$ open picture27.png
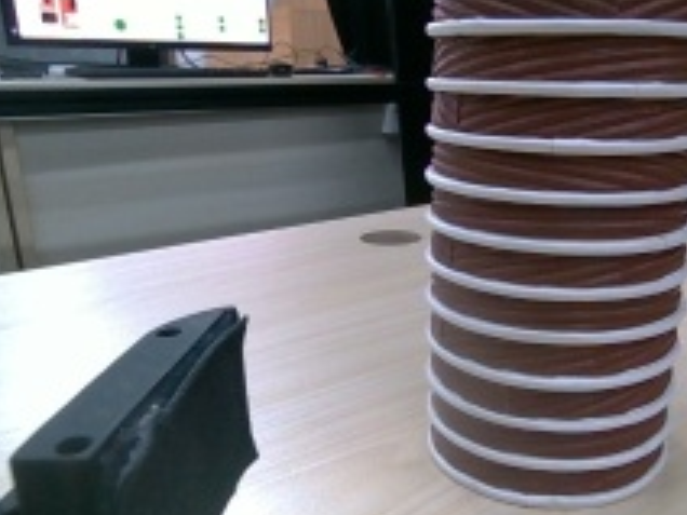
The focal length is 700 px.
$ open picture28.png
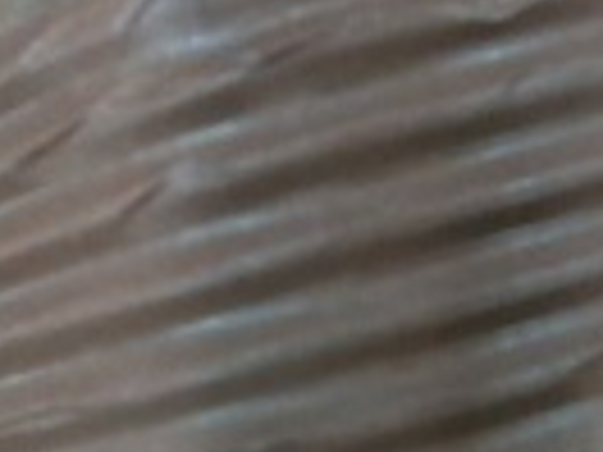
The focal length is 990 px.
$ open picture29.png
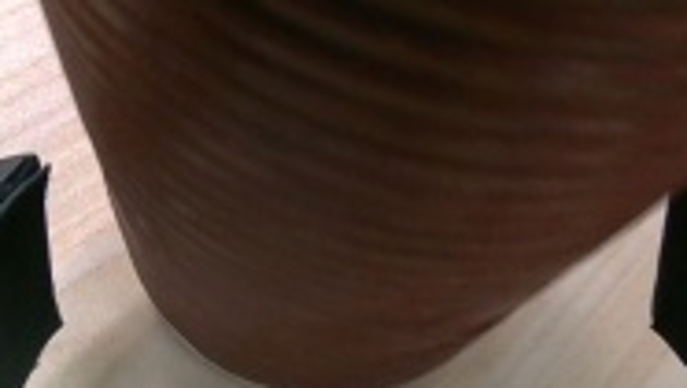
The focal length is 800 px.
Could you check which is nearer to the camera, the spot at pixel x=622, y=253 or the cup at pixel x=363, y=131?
cup at pixel x=363, y=131
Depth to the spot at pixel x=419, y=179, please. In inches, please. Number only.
2.4
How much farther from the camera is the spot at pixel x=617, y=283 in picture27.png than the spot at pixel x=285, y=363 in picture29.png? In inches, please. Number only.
3.1
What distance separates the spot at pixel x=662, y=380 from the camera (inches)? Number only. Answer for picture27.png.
8.3
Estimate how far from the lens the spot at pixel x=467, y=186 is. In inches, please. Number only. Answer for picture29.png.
2.4
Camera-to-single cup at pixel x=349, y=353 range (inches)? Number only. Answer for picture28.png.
2.1
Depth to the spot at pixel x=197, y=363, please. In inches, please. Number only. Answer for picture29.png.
4.9
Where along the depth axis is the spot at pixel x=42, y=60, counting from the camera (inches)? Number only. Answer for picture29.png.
5.9
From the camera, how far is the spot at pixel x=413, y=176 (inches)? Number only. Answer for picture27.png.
62.2
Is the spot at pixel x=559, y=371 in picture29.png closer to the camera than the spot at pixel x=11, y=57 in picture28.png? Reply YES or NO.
NO
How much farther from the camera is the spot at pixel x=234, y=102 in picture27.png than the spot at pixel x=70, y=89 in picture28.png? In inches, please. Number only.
56.0
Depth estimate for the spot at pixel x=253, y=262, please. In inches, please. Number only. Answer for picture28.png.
2.1
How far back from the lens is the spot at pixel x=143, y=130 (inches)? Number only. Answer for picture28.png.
2.2
